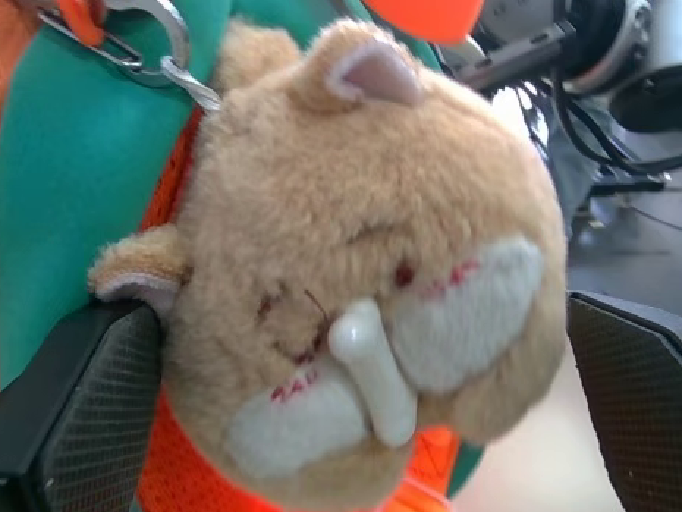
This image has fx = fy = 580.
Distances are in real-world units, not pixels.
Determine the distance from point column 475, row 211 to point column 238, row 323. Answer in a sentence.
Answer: The direct distance between point column 475, row 211 and point column 238, row 323 works out to 3.9 cm.
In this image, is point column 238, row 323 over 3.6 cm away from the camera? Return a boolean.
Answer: true
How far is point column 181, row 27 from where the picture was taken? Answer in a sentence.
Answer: Point column 181, row 27 lies at roughly 8.8 cm from the camera.
